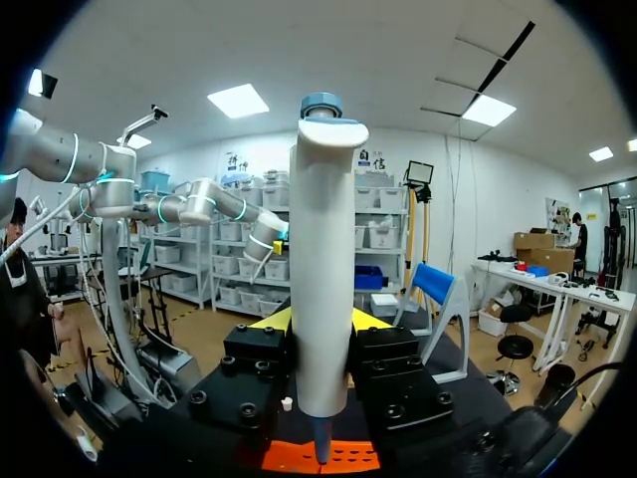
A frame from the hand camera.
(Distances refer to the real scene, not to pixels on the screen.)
I'm wondering how far the spot at 405,254 is from the spot at 198,360.
approximately 2.22 meters
I'm wondering how far the spot at 456,140 is from the spot at 164,180.
approximately 4.86 meters
I'm wondering how far the spot at 472,274 is from the spot at 371,172.
approximately 2.09 meters
The spot at 198,360 and the spot at 456,140: which one is nearer to the camera?
the spot at 198,360
Report the depth value at the spot at 472,274.
approximately 2.45 meters
The spot at 371,172 is how far from the camera?
approximately 2.67 meters
How far off is the spot at 405,254 from whoever took this picture?
approximately 2.05 meters
